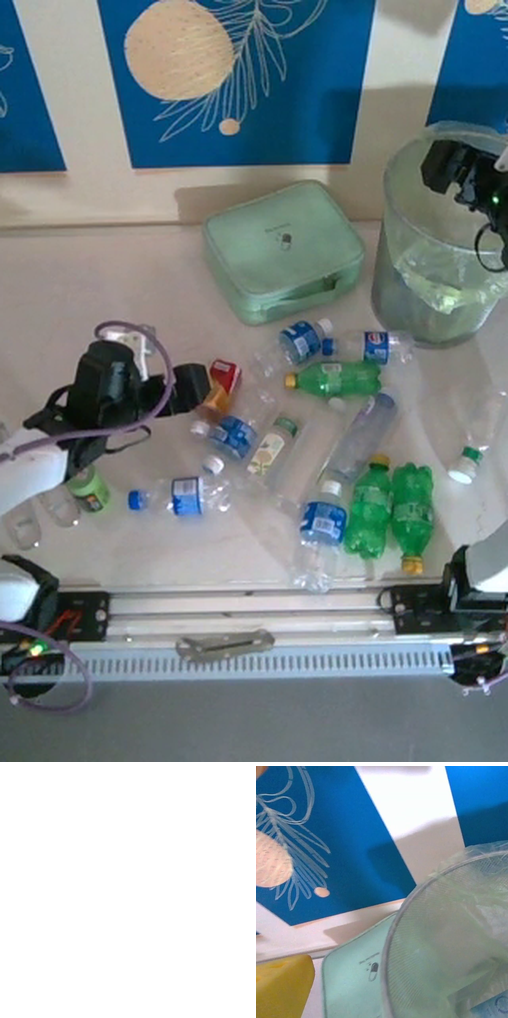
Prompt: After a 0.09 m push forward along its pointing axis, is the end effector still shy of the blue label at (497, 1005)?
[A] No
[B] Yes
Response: B

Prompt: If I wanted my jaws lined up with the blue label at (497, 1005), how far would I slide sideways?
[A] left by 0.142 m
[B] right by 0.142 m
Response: B

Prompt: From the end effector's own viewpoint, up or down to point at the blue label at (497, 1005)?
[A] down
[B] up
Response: A

